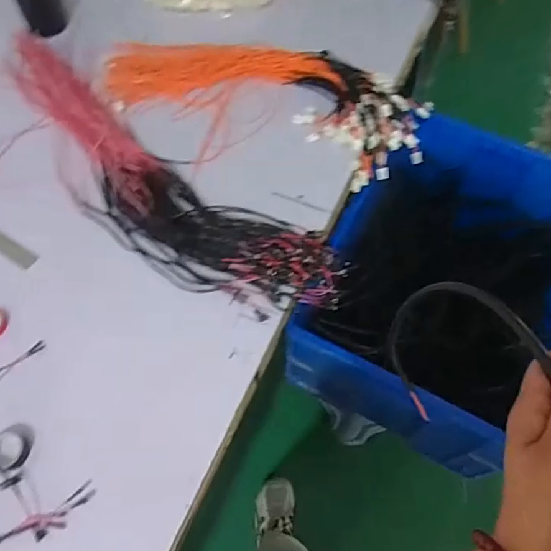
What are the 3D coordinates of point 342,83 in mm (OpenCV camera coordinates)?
(117, -335, 835)

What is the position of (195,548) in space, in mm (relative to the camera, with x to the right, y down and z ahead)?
(-183, 626, 1095)

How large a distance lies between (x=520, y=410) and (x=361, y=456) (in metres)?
0.93

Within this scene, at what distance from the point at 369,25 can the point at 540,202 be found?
0.53 m

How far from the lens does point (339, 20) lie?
1.04 m

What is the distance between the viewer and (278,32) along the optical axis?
1.03 meters

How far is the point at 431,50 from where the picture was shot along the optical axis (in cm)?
171.9

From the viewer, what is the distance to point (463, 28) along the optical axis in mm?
2158

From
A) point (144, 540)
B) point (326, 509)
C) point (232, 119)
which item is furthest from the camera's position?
point (326, 509)

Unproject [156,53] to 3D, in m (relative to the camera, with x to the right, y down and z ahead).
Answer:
(-0.236, -0.440, 0.946)

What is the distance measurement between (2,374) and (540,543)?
620mm

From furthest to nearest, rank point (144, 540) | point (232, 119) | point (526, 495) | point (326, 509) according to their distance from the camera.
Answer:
point (326, 509) > point (232, 119) > point (144, 540) > point (526, 495)

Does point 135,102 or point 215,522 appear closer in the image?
point 135,102

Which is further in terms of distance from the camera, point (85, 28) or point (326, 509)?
point (326, 509)

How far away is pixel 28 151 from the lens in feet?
2.70

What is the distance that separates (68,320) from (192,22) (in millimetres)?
683

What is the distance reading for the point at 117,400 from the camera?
2.219 feet

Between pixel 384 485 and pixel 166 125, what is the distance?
35.89 inches

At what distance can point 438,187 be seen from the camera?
99.8 centimetres

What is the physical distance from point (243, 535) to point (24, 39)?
46.93 inches

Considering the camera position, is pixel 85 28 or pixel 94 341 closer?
pixel 94 341

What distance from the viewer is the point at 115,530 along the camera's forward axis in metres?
0.64

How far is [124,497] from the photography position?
0.66 meters
